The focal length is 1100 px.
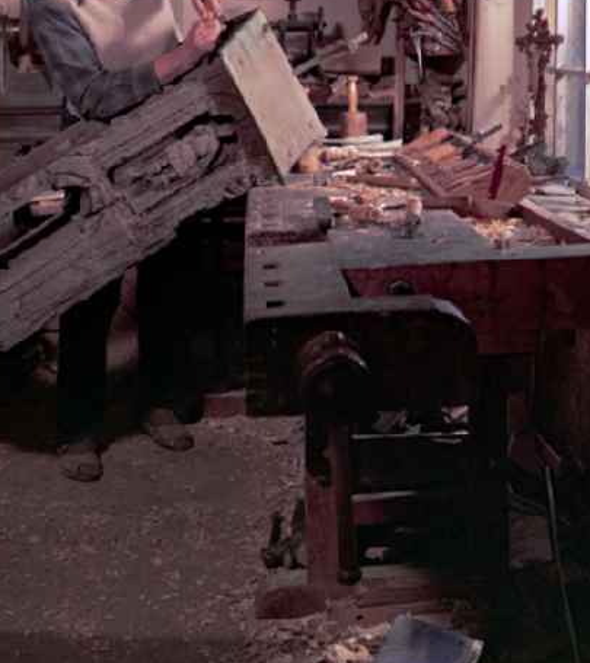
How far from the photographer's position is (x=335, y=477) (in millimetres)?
2881

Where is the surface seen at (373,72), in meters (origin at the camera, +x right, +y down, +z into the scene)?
(0.51, -1.69, 7.06)

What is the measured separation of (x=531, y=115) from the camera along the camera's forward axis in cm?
499

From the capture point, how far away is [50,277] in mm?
3964

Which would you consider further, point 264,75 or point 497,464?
point 264,75

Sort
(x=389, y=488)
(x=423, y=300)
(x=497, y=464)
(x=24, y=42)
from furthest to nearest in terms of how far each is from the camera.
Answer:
1. (x=24, y=42)
2. (x=389, y=488)
3. (x=497, y=464)
4. (x=423, y=300)

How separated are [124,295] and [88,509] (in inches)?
103

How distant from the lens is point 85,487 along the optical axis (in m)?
4.24

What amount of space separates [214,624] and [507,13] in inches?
136

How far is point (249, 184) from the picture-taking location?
4.03m

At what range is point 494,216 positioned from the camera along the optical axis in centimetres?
388

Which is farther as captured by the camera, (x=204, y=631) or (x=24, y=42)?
(x=24, y=42)

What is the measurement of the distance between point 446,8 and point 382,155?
104 centimetres

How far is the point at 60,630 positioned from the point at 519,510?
1515 millimetres

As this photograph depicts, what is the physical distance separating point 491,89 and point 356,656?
11.0ft

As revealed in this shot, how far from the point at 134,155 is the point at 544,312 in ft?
5.79

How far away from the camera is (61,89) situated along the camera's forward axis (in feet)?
13.7

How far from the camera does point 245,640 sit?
3.08m

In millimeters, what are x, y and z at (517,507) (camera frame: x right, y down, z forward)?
(741, 580, 3726)

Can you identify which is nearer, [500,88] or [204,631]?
[204,631]

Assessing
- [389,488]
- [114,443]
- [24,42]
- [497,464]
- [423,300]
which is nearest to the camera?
[423,300]

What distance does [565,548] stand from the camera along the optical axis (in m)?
3.36

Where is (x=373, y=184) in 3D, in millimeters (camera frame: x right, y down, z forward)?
(312, -583, 4321)
